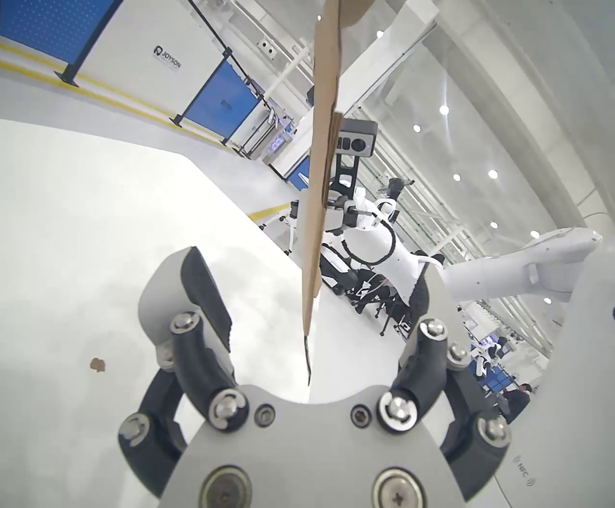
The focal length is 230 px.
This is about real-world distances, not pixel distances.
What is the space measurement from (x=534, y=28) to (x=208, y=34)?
3.862 meters

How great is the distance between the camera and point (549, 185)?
3.822m

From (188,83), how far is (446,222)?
565.6 cm

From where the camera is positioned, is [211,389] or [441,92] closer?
[211,389]

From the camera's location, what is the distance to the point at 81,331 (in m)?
0.191

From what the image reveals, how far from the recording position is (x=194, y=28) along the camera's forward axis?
2.090m

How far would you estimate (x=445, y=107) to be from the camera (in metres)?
4.117

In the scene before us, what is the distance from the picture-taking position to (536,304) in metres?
4.873

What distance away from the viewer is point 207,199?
0.581m

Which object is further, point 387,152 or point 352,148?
point 387,152

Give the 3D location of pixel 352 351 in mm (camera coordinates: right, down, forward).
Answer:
(398, 978, 2284)

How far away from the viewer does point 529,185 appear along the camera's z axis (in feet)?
13.860

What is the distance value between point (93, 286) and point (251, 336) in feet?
0.687

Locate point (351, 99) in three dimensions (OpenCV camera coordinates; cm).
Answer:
(63.6, -258.9, 376.9)

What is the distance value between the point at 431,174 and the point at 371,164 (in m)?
1.364

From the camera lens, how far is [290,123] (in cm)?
491.2
